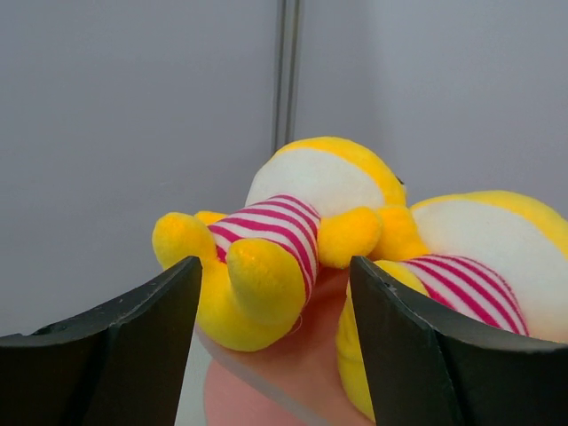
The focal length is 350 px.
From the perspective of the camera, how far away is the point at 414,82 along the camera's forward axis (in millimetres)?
450

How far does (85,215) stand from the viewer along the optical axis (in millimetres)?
510

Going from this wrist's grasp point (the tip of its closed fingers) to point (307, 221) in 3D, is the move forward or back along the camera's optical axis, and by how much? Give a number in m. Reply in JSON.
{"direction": "forward", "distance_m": 0.055}

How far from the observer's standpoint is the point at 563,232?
0.191 metres

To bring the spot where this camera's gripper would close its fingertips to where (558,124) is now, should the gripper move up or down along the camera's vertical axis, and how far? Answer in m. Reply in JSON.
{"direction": "up", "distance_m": 0.113}

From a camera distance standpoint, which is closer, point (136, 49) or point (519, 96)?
point (519, 96)

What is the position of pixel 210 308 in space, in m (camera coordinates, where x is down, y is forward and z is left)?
(0.049, 0.185, 0.039)

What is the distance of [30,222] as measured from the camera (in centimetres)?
46.5

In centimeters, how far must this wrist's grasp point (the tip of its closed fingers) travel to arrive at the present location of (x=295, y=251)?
3.2

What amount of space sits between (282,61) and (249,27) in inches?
3.13

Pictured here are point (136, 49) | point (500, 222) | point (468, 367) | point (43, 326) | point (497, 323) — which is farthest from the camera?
point (43, 326)

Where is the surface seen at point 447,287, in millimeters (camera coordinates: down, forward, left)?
(34, 166, -79)

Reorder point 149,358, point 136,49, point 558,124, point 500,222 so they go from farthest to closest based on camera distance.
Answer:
1. point 136,49
2. point 558,124
3. point 500,222
4. point 149,358

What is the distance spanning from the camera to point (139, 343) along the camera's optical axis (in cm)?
8.4

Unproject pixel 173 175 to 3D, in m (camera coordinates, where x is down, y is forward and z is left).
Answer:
(-0.067, 0.576, 0.183)

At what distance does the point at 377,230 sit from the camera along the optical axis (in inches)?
7.90

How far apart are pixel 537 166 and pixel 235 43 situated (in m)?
0.441

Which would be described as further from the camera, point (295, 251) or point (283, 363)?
point (283, 363)

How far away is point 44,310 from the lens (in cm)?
53.4

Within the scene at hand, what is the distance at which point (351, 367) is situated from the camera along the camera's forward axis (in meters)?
0.173

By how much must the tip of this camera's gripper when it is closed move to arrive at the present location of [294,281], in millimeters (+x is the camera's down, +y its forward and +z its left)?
(12, 21, -9)

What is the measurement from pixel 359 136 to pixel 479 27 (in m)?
0.212

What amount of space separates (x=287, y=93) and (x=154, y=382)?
0.594m

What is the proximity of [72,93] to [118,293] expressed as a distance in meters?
0.342

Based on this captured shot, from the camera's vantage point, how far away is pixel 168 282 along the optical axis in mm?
108

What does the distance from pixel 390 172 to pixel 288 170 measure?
0.231ft

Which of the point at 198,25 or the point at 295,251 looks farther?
the point at 198,25
